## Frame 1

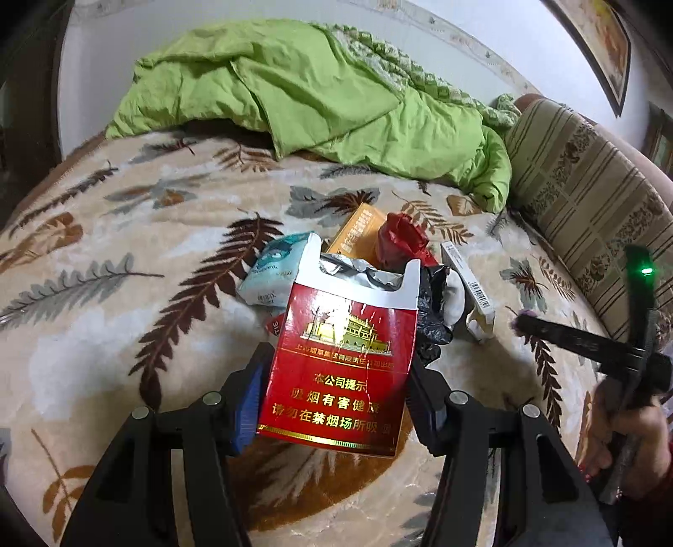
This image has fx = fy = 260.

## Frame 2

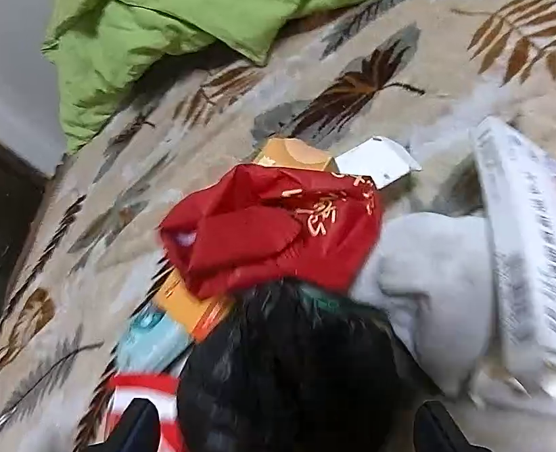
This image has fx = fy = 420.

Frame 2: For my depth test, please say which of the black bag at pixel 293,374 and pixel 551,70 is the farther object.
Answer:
Pixel 551,70
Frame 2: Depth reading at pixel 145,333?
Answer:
Approx. 23.9 centimetres
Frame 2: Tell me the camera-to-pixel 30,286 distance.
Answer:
Approx. 51.1 centimetres
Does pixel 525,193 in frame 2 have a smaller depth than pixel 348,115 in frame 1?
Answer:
Yes
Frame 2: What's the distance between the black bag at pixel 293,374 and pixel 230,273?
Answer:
Approx. 4.2 centimetres
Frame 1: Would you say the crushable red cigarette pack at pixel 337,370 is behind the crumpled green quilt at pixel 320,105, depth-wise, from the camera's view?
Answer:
No
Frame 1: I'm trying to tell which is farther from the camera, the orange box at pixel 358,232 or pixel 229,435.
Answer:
The orange box at pixel 358,232
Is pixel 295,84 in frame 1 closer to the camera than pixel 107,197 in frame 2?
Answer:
Yes
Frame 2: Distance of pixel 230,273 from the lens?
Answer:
Approx. 14.5 centimetres
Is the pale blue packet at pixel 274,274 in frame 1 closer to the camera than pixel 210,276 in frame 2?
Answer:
No
